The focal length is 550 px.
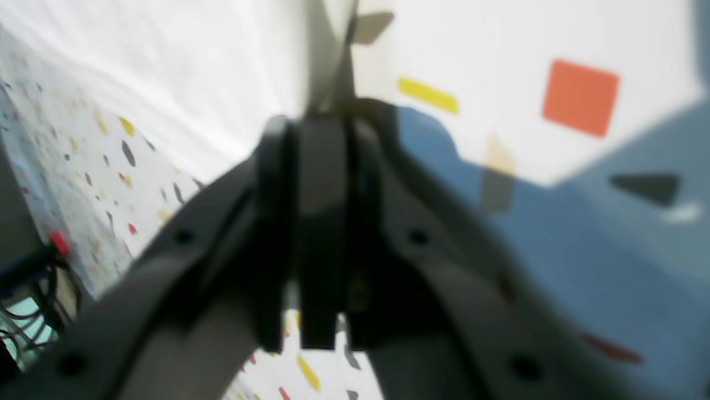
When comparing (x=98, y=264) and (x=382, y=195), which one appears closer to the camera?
(x=382, y=195)

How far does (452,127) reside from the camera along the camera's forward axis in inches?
3.86

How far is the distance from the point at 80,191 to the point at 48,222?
29.0 centimetres

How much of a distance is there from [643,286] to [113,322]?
0.075m

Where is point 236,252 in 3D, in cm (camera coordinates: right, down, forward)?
(-1.9, 0.8, 8.6)

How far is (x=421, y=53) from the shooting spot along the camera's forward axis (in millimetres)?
96

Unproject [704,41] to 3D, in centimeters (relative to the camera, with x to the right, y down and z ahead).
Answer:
(3.9, -1.8, 6.4)

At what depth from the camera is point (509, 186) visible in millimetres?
94

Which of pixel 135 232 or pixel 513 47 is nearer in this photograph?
pixel 513 47

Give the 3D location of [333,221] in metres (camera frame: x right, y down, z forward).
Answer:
(-0.004, 0.004, 0.090)

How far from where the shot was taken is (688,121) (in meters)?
0.070

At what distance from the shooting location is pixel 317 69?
0.108m

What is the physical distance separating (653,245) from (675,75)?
0.080 ft

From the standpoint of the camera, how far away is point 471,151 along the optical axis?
9.7 cm

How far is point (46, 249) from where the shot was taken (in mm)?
633

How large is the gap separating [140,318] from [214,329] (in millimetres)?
19

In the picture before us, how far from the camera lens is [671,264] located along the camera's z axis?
0.080 metres

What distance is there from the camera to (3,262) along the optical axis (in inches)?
26.93

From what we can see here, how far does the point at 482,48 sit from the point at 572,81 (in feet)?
0.049

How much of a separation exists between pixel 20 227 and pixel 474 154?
0.745 m

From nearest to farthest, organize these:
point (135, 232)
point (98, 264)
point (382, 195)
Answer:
point (382, 195) → point (135, 232) → point (98, 264)

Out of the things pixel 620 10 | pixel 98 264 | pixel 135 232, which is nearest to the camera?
pixel 620 10

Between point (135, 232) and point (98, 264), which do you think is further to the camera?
point (98, 264)
